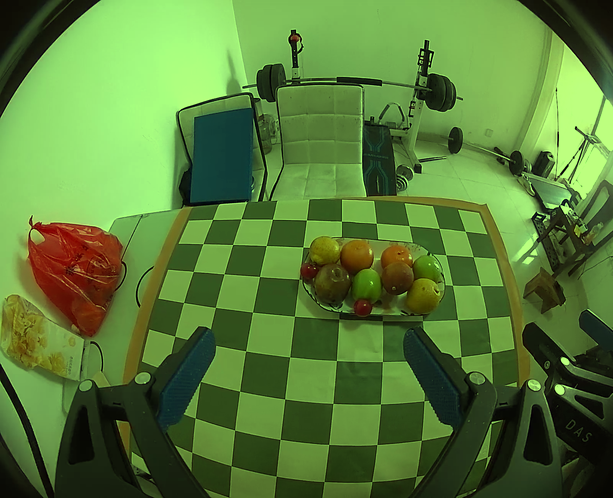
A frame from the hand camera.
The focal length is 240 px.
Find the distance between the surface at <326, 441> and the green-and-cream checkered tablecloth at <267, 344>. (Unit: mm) approx 202 millimeters
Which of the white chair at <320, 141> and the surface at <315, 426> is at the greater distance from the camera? Looks like the white chair at <320, 141>.
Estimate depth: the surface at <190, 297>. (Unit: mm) Close to 453 millimeters.
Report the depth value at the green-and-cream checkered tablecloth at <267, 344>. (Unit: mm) 396 millimeters, roughly.
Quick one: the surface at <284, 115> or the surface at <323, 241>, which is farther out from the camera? My answer is the surface at <284, 115>.
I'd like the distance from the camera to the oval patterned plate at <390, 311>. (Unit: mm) The oval patterned plate at <390, 311> sits about 392 millimeters away.
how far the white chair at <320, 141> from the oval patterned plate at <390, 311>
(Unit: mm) I get 935 millimeters.
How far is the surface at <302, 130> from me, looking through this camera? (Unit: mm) About 1002 millimeters.
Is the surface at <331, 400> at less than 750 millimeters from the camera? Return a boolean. true
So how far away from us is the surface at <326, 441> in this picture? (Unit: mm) 298 millimeters or so.
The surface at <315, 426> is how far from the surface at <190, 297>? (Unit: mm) About 354 millimeters.
